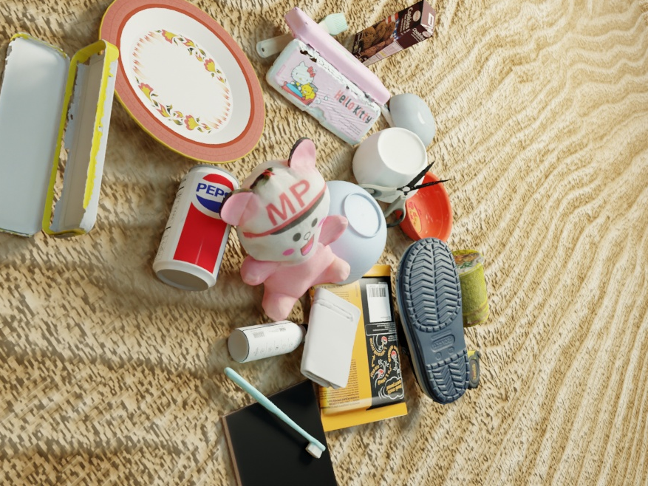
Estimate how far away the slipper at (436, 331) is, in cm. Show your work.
Edge pixels: (421, 238), (442, 403)
Actual size across the line of sight ≈ 25.5 cm
Size in pixels = √((442 − 421)² + (403 − 238)²) = 166 px
Focal length ≈ 680 px
Depth = focal length × actual size / size in pixels = 680 × 25.5 / 166 = 104.5 cm
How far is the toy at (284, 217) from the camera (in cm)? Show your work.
Edge pixels: (305, 138), (273, 320)
Actual size across the line of sight ≈ 21.8 cm
Size in pixels = √((305 − 273)² + (320 − 138)²) = 185 px
Depth = focal length × actual size / size in pixels = 680 × 21.8 / 185 = 80.1 cm
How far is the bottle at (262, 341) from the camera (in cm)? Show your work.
Edge pixels: (227, 347), (305, 333)
Actual size across the line of sight ≈ 9.8 cm
Size in pixels = √((305 − 227)² + (347 − 333)²) = 79 px
Depth = focal length × actual size / size in pixels = 680 × 9.8 / 79 = 84.4 cm
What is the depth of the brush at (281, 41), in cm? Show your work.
Edge pixels: (256, 50), (346, 20)
Actual size across the line of sight ≈ 14.3 cm
Size in pixels = √((346 − 256)² + (50 − 20)²) = 95 px
Depth = focal length × actual size / size in pixels = 680 × 14.3 / 95 = 102.4 cm
